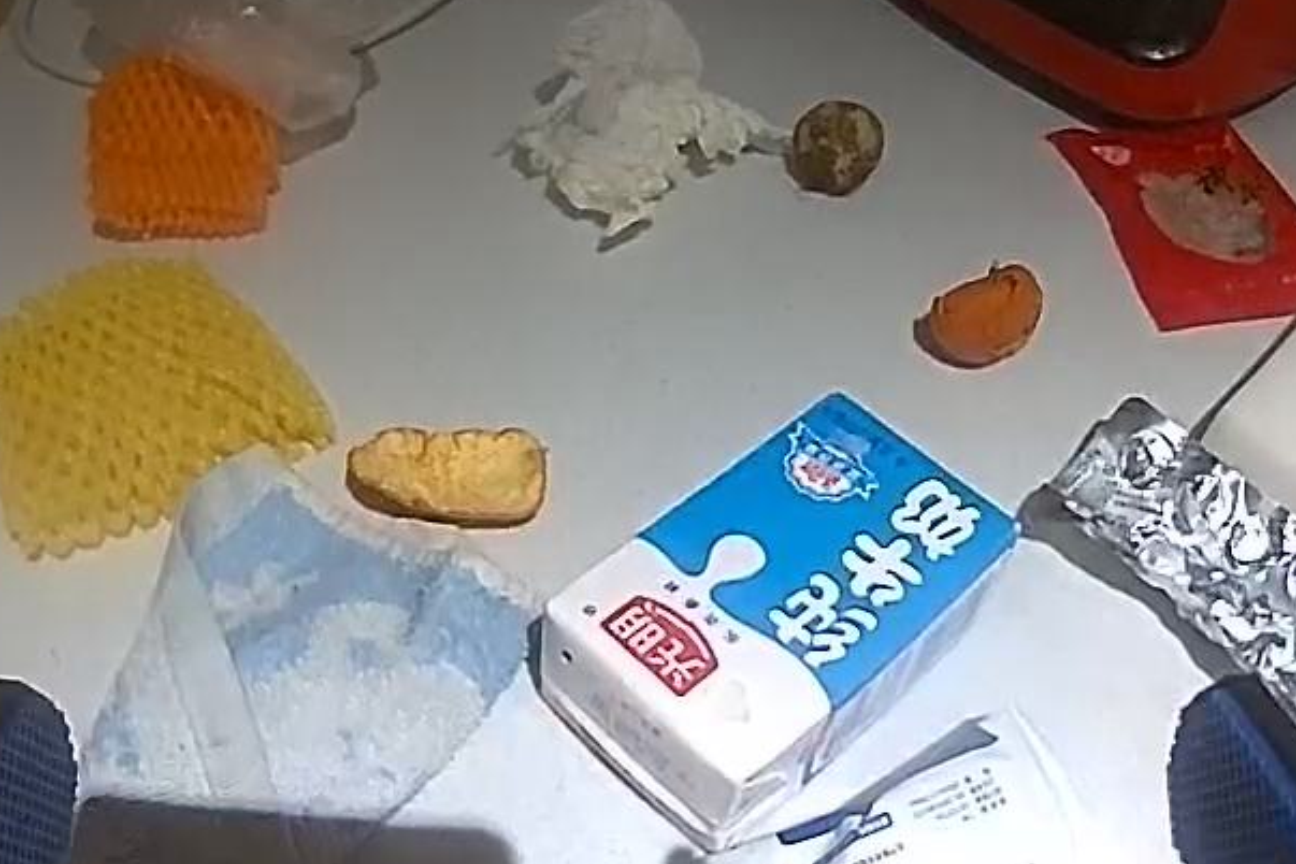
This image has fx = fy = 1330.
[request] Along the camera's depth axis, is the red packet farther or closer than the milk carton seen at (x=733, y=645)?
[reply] Farther.
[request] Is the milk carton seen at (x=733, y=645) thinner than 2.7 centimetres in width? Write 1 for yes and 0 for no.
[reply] 0
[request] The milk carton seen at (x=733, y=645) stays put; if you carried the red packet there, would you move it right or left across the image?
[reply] Left.
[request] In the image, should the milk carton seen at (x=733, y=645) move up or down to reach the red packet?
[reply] Up.
